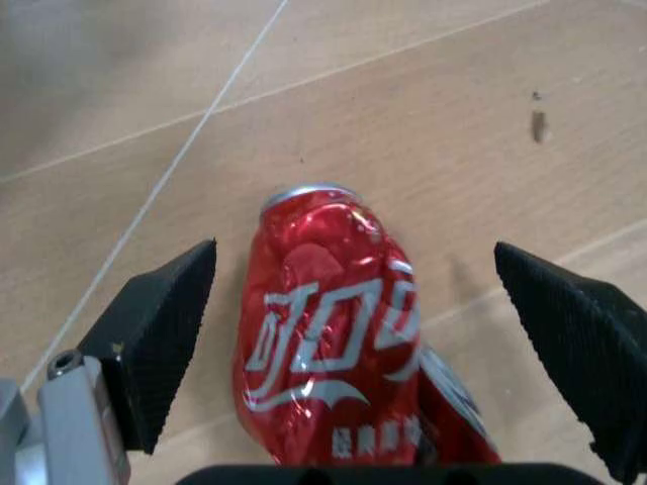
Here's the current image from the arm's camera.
Depth to the red can seen at <339, 349>, please.
About 11.3 centimetres
Let me know the depth of point <303, 52>.
About 23.6 centimetres
Which is nearer to the camera, would you say: point <631, 438> or point <480, 168>?
Point <631, 438>
